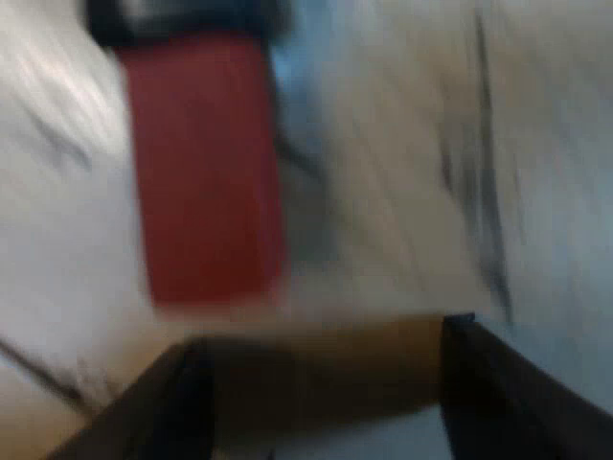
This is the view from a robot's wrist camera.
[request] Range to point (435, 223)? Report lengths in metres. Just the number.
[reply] 0.115
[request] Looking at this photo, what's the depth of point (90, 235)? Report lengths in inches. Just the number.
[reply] 4.5
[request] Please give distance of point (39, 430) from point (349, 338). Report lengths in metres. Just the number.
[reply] 0.070
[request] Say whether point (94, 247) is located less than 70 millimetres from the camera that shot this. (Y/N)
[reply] N.
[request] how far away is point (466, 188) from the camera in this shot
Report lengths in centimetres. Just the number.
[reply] 11.3
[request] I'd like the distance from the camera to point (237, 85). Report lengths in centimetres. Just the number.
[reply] 8.8
